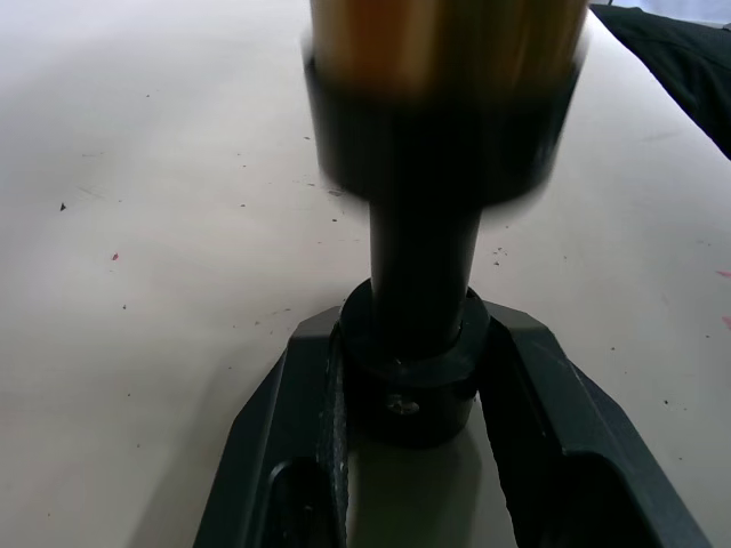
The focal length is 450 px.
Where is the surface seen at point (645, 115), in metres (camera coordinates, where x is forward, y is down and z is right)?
(0.216, -0.076, 0.133)

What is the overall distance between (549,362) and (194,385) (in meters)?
0.075

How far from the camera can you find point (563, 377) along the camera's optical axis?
66mm

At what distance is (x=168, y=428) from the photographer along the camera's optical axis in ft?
0.304

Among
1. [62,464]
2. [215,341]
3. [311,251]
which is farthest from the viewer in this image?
[311,251]

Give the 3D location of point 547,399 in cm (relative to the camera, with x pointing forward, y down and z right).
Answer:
(6.3, 1.8, 2.5)

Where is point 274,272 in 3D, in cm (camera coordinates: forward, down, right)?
(12.6, 0.0, -2.7)

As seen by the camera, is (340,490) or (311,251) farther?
(311,251)

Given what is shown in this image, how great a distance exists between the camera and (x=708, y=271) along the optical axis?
13.7 centimetres

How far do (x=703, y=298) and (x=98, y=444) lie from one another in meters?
0.158

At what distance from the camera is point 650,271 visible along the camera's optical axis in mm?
135

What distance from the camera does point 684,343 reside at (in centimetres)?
11.5

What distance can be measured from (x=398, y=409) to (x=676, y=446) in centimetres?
6.3

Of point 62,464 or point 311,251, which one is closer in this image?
point 62,464

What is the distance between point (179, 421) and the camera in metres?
0.094

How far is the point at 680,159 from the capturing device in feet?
0.615

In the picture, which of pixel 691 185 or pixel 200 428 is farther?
pixel 691 185

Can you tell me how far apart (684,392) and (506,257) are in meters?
0.056

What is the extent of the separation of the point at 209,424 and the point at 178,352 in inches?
0.84

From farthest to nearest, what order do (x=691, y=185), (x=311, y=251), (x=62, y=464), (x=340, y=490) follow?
(x=691, y=185), (x=311, y=251), (x=62, y=464), (x=340, y=490)

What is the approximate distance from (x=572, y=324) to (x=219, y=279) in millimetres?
95

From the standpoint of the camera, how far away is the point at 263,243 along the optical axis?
5.26 inches

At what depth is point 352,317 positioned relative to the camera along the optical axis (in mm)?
81
